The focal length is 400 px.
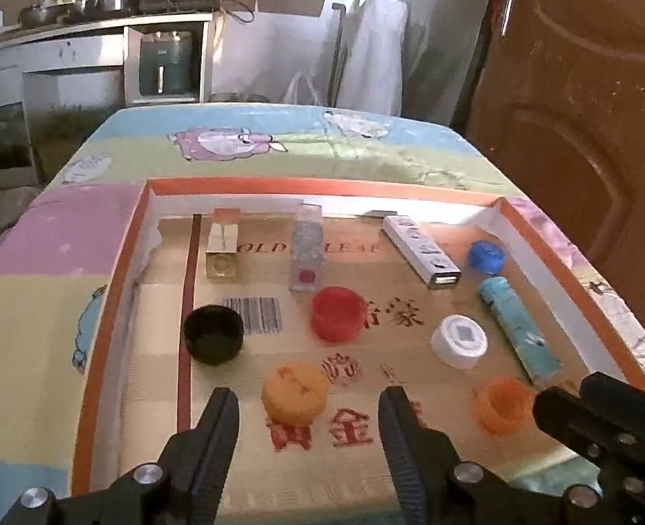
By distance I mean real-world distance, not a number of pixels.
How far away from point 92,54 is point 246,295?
1598 millimetres

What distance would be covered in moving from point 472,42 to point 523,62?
1.143 feet

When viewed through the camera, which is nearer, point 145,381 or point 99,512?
point 99,512

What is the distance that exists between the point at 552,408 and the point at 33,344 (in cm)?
25.4

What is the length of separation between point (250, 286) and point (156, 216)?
10.2 centimetres

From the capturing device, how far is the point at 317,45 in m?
1.835

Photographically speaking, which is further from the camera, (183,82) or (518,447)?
(183,82)

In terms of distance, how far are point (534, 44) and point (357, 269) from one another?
2.851ft

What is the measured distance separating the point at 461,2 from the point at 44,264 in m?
1.448

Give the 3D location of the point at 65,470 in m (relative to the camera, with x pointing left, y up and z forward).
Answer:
(0.110, -0.087, 0.126)

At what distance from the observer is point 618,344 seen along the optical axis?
20.1cm

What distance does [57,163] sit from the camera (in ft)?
4.912

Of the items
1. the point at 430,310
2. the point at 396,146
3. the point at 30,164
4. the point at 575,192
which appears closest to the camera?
the point at 430,310

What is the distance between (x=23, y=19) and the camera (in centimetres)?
110.8

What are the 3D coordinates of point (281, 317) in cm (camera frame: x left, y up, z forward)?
(2.2, -3.0, 21.3)

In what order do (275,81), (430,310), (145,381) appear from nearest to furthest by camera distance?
(145,381) → (430,310) → (275,81)

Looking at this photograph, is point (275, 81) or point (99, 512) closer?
point (99, 512)

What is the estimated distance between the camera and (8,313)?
0.598 ft

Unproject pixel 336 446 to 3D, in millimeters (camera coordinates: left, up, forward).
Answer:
(-6, -81, 161)

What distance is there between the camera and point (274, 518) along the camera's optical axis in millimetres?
131

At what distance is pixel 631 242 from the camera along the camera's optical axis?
1.678ft

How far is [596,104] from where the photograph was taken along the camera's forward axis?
57.7cm

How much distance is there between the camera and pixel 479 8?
0.987 m
